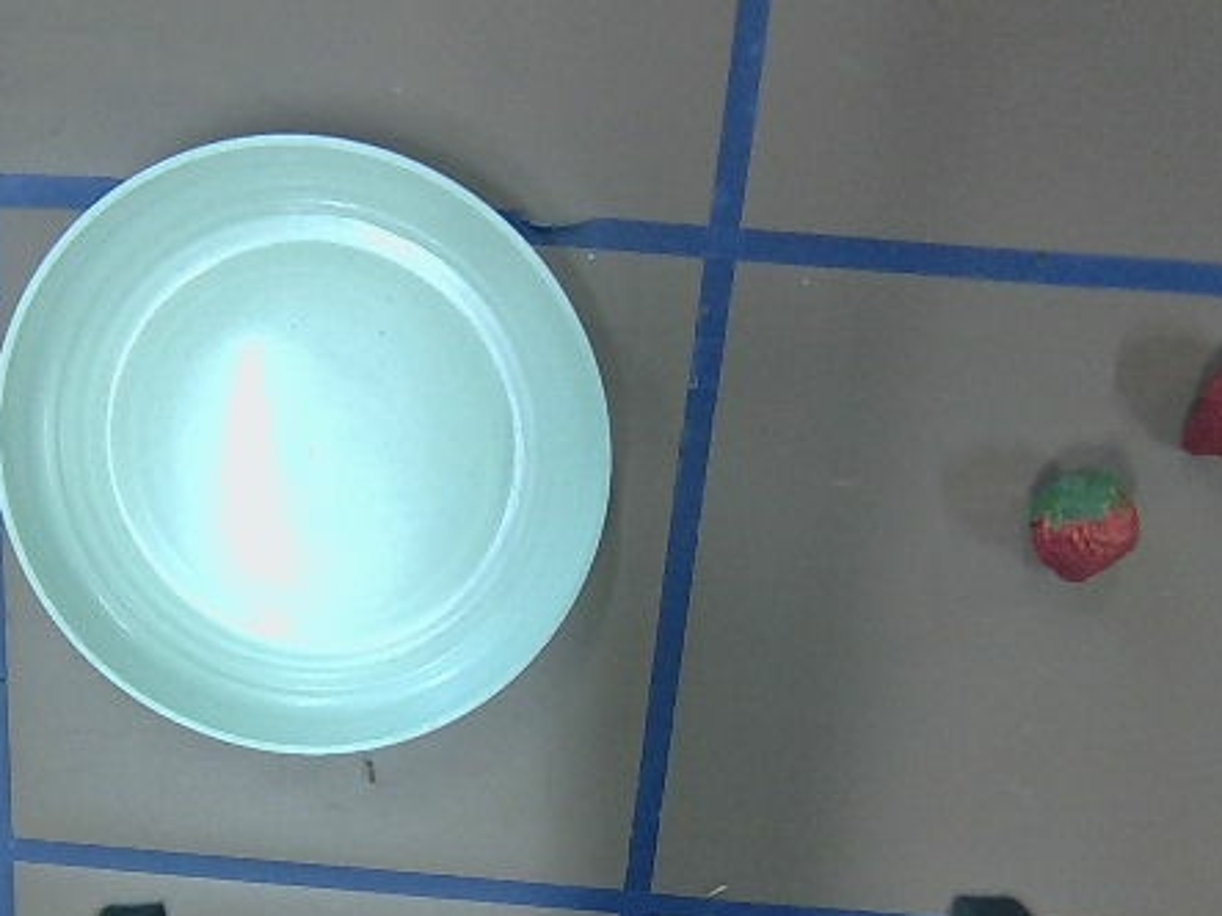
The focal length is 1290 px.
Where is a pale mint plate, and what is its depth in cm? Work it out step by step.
Position in the image: (304, 459)
Opposite edges: (300, 136), (300, 751)
Size in the image = 751 - 136 = 615 px
Physical size ~ 19.8 cm
Depth = focal length * physical size / size in the image = 1290 * 19.8 / 615 = 41.5 cm
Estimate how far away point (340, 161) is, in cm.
38.5
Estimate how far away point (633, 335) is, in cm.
41.8
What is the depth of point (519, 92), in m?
0.40
